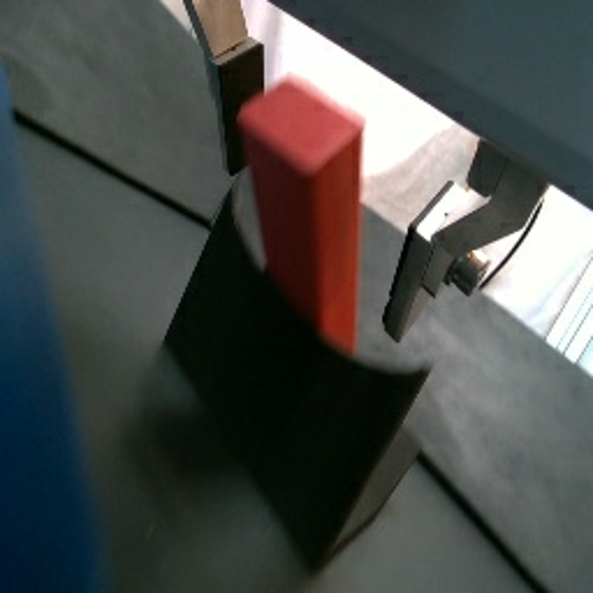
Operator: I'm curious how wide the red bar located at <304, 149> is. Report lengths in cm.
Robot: 3.8
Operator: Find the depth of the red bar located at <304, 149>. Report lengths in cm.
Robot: 11.5
